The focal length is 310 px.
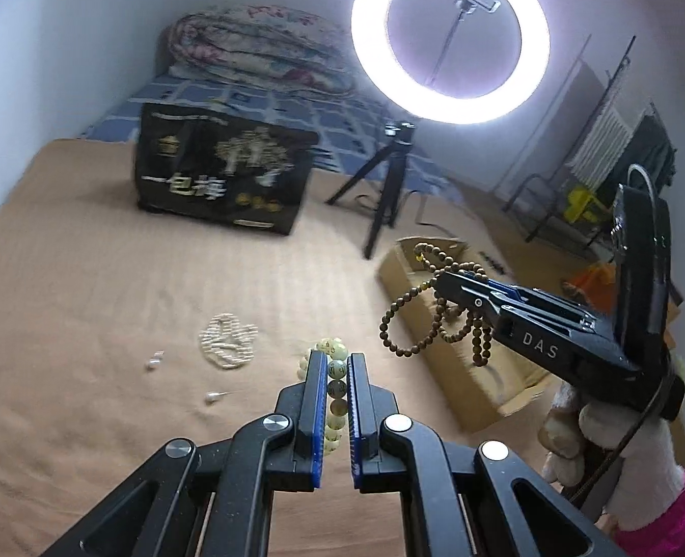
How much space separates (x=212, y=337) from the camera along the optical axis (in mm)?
286

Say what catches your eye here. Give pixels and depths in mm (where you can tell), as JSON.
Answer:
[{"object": "tripod", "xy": [389, 183], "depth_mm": 431}, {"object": "cardboard box", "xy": [466, 368]}, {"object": "white pearl necklace", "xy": [228, 340]}, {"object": "pale yellow bead bracelet", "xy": [336, 394]}, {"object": "ring light", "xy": [451, 42]}]

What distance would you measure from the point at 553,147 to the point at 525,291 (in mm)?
2409

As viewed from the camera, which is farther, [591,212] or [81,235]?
[591,212]

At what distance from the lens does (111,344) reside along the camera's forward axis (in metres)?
0.232

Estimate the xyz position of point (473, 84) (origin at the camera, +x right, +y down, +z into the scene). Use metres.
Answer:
(0.174, -0.255, 0.331)

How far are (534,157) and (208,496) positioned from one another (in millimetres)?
2544

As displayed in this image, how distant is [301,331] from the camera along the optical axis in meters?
0.331

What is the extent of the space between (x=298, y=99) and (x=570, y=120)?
2048 mm

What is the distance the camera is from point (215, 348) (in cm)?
27.9

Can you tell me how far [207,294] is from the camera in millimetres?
317

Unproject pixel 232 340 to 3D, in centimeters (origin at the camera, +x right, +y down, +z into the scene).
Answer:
(-10.8, 6.1, 29.2)

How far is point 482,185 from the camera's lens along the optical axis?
206.4cm

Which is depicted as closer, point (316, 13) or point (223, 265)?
point (223, 265)

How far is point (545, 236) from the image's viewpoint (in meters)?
1.961

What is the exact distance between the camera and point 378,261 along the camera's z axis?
46.7 cm

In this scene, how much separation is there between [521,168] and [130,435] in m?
2.523

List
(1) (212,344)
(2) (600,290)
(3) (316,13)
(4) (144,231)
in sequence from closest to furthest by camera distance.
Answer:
(1) (212,344), (4) (144,231), (3) (316,13), (2) (600,290)
